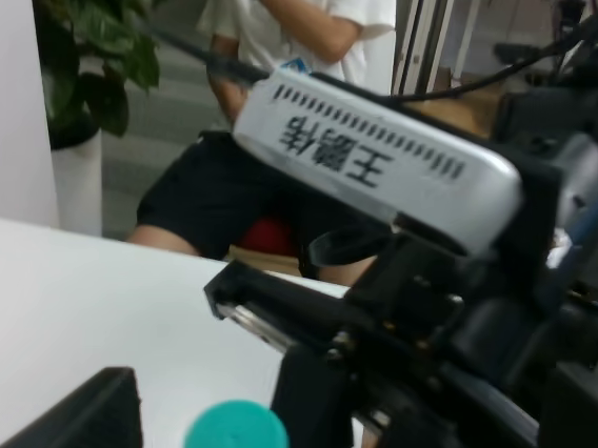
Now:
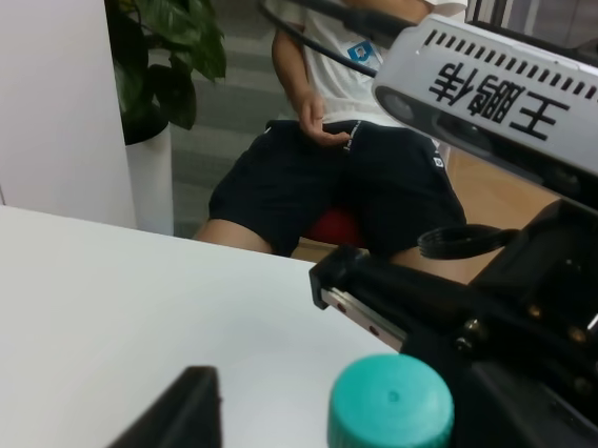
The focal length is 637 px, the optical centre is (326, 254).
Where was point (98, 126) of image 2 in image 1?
[24, 130]
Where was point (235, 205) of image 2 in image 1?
[165, 212]
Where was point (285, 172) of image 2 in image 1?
[216, 181]
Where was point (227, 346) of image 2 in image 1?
[150, 345]
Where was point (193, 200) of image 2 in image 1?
[123, 208]
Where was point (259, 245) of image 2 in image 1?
[189, 250]
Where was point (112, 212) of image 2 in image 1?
[36, 217]
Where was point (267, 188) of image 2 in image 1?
[198, 196]
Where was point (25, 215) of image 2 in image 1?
out of view
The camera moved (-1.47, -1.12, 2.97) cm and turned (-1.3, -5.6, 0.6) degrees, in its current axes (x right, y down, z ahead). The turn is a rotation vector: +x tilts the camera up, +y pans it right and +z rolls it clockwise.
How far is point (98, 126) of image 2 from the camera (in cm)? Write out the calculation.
Match in image 1: (24, 130)
Lens distortion: small
With the camera's turn undone = (24, 130) rotated by (1.3, 5.6, -0.6) degrees = (95, 123)
Disparity in x = 95 - 98 = -3 px, too small to triangulate
Depth: about 92.9 cm
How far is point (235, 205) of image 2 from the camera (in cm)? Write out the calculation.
Match in image 1: (165, 212)
Lens distortion: small
With the camera's turn undone = (165, 212) rotated by (1.3, 5.6, -0.6) degrees = (229, 200)
Disparity in x = 229 - 235 = -6 px, too small to triangulate
Depth: about 108.3 cm
